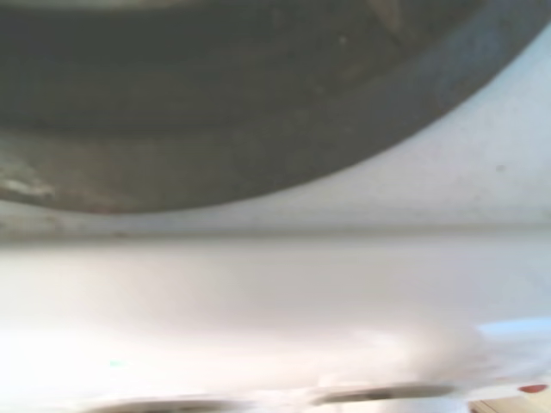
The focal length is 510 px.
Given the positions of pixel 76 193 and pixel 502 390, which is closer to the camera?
pixel 76 193

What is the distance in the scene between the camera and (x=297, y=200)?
4.24 inches

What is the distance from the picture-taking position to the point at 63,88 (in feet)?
0.340

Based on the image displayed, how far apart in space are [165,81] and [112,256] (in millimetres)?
38

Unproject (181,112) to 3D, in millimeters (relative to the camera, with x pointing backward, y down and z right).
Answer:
(-103, -19, -20)

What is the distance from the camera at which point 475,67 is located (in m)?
0.107

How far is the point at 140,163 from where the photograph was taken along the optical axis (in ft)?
0.321

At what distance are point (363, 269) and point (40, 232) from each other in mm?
64

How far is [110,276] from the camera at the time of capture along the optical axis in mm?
96

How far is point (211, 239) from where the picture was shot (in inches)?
3.93

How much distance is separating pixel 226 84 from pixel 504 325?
0.249 feet

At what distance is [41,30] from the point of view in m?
0.107

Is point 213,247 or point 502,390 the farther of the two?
point 502,390

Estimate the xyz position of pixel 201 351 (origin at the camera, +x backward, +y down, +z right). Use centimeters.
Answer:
(-10.2, 2.8, -1.6)

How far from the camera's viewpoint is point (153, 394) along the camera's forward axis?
0.117 m

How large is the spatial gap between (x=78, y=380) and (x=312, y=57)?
8.2 cm

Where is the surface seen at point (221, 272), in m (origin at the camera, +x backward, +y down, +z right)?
(-0.098, 0.012, -0.012)

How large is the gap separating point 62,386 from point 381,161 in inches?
3.17

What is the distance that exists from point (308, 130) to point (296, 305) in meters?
0.034

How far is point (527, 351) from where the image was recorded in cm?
11.4
